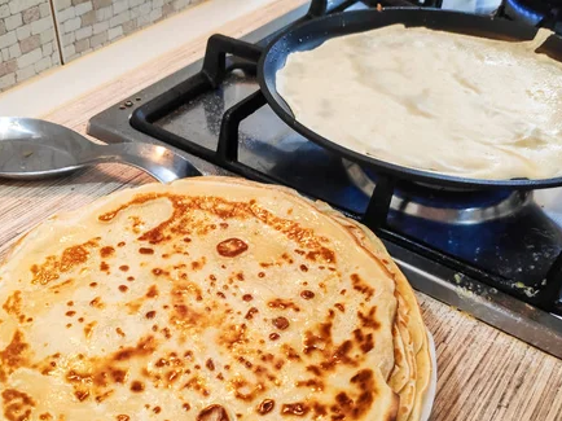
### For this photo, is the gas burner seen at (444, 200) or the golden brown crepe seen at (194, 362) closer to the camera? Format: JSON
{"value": "golden brown crepe"}

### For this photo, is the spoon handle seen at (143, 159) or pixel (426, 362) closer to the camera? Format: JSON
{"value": "pixel (426, 362)"}

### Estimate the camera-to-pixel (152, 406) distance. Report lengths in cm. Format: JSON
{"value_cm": 44.4}

